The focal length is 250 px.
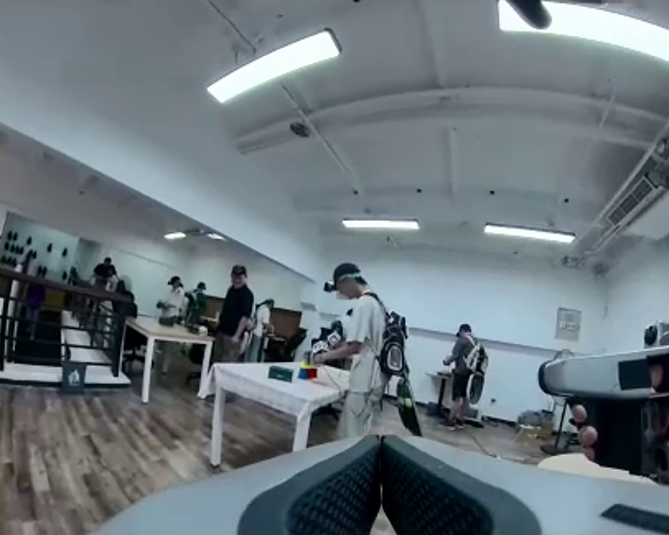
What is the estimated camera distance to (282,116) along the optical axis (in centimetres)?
368.6

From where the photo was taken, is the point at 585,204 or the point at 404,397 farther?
the point at 585,204

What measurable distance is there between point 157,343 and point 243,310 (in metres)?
2.943

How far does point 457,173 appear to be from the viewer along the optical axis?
372.5cm

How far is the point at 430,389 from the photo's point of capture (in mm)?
4828

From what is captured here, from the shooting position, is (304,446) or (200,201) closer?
(304,446)

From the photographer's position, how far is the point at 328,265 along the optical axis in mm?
6885

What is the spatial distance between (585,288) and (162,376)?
28.278 ft

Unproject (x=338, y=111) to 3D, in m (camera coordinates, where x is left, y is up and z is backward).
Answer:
(-0.002, 2.081, -3.187)

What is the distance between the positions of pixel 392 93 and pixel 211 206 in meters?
3.140

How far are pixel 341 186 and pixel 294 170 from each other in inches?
37.83

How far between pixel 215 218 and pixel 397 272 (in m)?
4.071

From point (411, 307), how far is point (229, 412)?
4301 millimetres

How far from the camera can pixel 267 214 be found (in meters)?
5.148

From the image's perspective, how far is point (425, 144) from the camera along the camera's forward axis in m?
3.448

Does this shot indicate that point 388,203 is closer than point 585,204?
No

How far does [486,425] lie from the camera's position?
12.082 feet

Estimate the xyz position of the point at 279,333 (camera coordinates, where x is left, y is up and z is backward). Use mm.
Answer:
(1564, -1786, -6806)

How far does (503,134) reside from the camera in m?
2.754

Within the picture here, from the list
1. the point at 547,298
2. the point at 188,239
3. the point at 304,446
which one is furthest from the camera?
the point at 188,239

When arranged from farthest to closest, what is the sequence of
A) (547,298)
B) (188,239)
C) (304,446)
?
(188,239), (547,298), (304,446)

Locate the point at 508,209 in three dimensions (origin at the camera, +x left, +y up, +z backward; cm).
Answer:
(-308.7, 117.9, -393.7)

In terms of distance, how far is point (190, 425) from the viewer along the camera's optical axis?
2.219m
